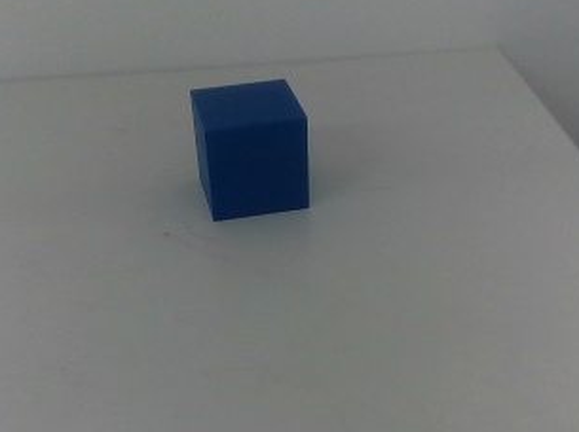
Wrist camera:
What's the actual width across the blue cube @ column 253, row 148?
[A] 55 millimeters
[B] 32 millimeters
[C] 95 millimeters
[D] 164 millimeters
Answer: [A] 55 millimeters
